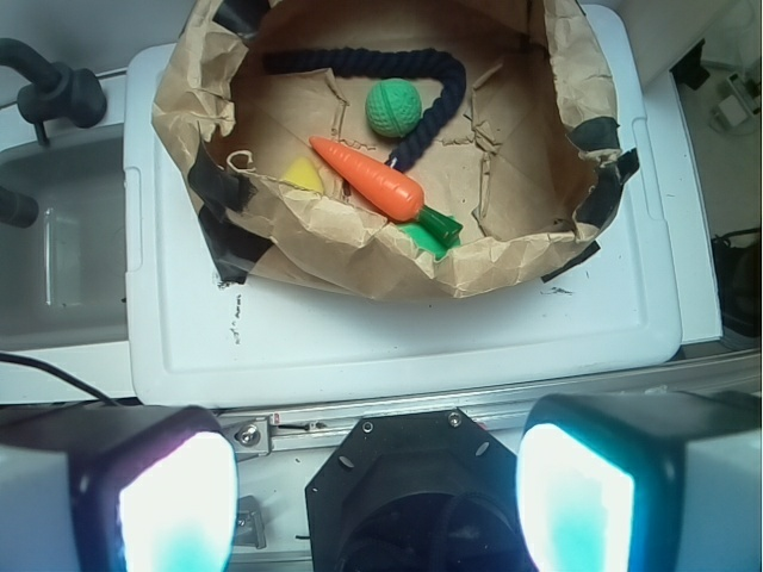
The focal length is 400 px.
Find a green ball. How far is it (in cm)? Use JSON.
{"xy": [394, 101], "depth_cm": 26.2}
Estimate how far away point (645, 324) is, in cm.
27.6
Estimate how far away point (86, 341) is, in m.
0.317
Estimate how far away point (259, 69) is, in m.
0.294
